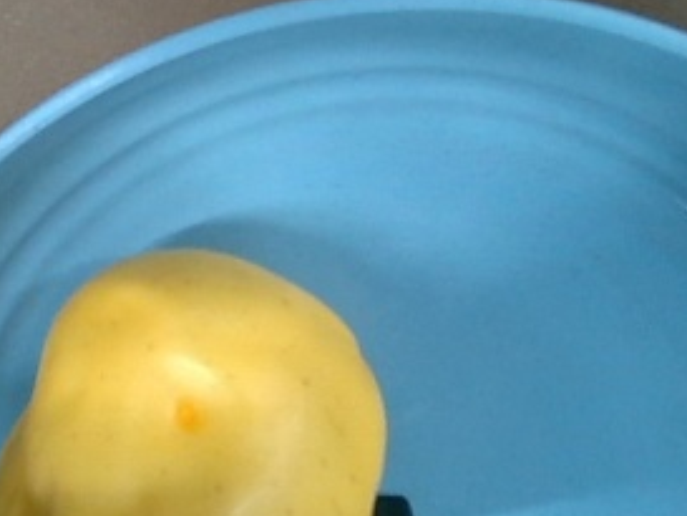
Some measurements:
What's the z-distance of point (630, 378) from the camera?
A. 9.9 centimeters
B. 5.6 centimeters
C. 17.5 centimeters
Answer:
C. 17.5 centimeters
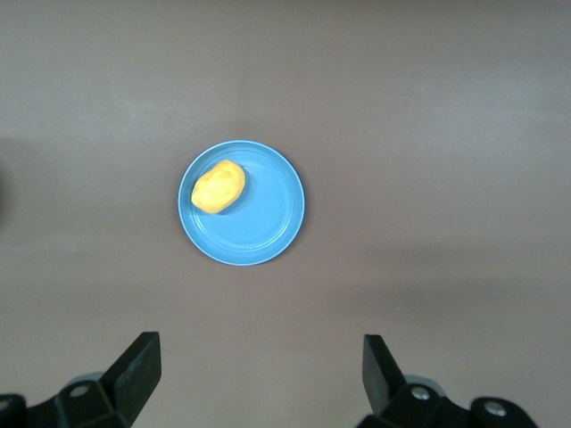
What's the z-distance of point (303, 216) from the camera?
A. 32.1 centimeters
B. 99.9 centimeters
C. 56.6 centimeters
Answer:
C. 56.6 centimeters
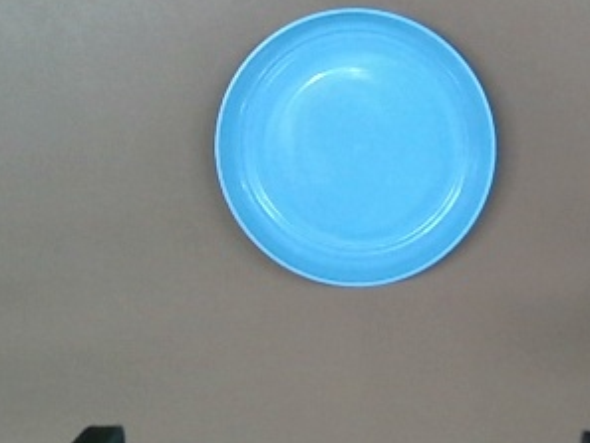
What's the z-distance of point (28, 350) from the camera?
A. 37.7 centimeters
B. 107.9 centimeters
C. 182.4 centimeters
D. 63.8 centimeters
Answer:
D. 63.8 centimeters
